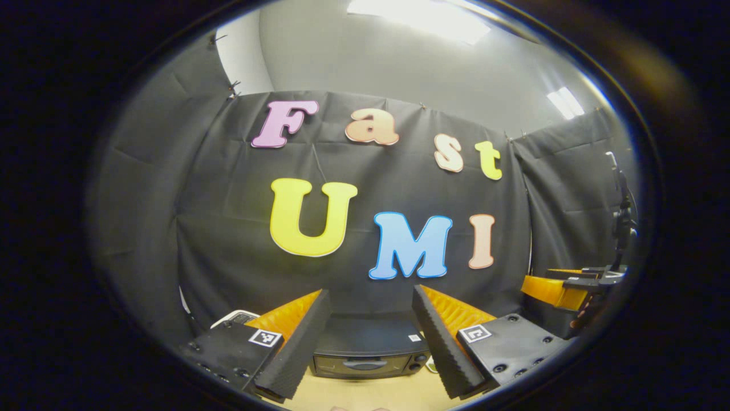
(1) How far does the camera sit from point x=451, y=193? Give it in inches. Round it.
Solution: around 33 inches
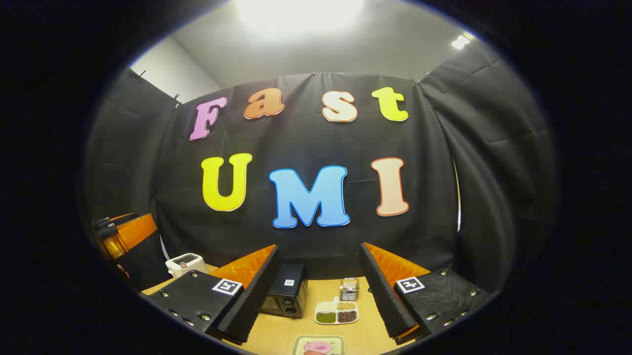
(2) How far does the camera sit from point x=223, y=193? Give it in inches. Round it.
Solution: around 25 inches
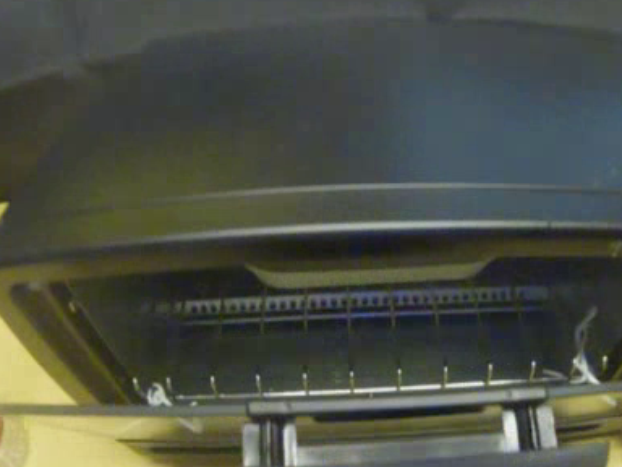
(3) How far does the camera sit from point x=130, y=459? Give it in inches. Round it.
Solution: around 10 inches
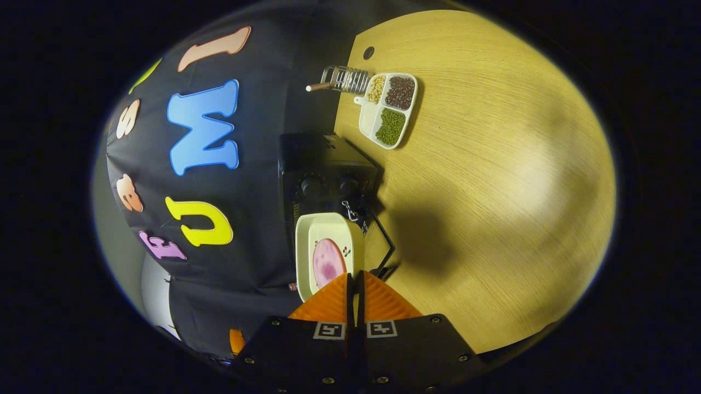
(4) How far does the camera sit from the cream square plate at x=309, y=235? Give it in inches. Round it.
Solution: around 9 inches
